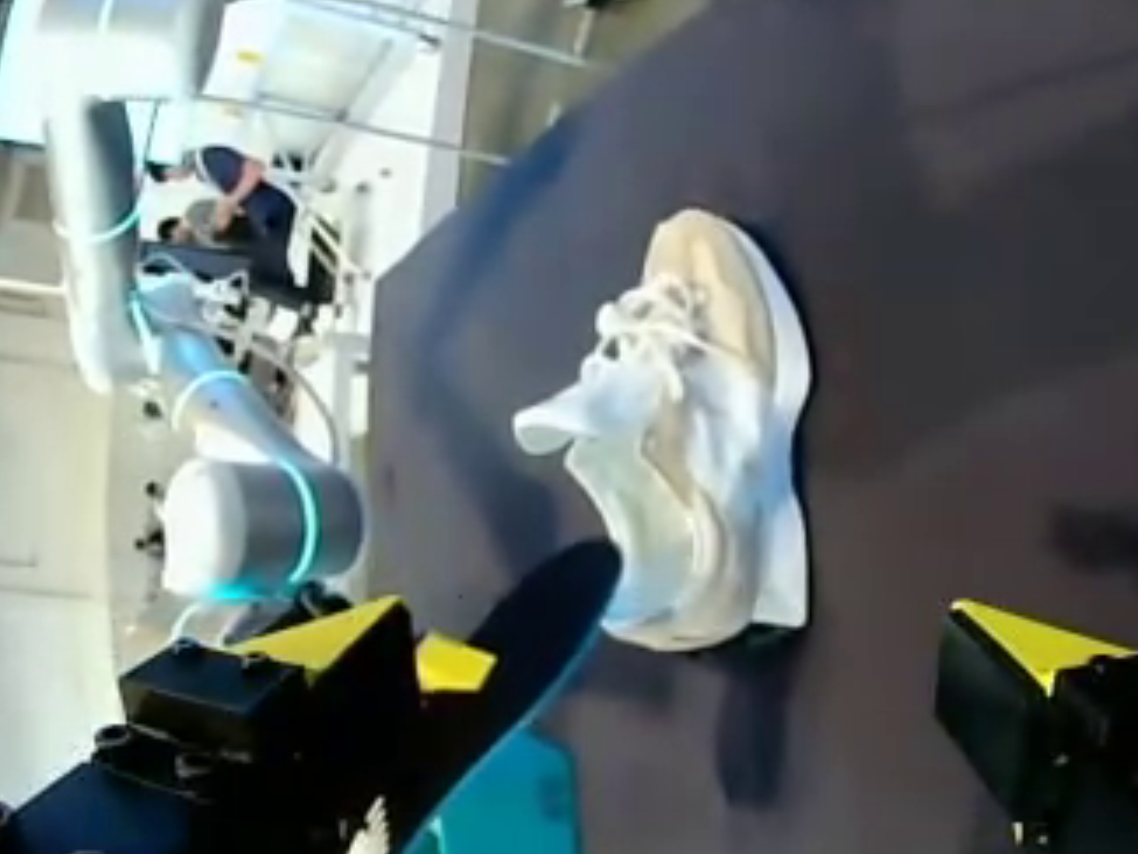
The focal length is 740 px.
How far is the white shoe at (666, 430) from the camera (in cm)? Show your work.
Physical span ≈ 16.5 cm
Opposite edges: (516, 428), (792, 432)
Apparent span = sqrt((792 - 516)^2 + (432 - 428)^2) = 276 px
Distance from the camera = focal length * physical span / apparent span = 740 * 16.5 / 276 = 44.2 cm
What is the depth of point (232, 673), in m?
0.069
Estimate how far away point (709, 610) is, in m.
0.401
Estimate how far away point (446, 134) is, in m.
3.092
